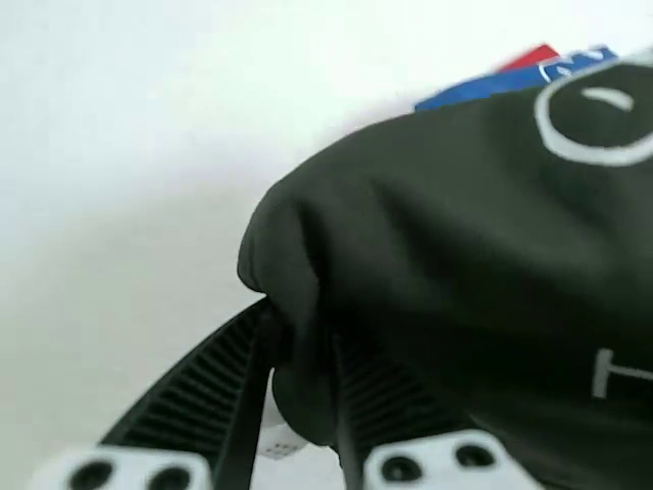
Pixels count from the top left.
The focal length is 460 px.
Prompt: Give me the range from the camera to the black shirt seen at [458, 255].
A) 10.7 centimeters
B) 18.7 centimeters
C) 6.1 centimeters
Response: A)

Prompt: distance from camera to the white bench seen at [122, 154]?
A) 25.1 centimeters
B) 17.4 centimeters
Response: A)

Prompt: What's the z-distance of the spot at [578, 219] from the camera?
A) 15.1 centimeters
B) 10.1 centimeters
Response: B)

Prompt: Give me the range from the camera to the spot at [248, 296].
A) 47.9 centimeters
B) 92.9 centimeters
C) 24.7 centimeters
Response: C)

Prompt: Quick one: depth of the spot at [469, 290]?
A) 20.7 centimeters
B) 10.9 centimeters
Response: B)

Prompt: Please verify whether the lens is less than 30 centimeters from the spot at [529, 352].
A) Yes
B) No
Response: A)

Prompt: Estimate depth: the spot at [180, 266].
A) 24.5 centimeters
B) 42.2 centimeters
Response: A)

